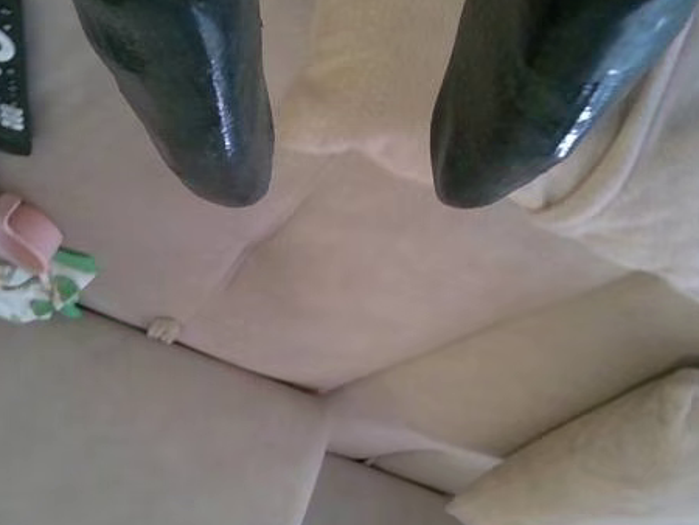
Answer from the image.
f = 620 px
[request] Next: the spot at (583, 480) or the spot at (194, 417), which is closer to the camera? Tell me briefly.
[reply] The spot at (583, 480) sits closer.
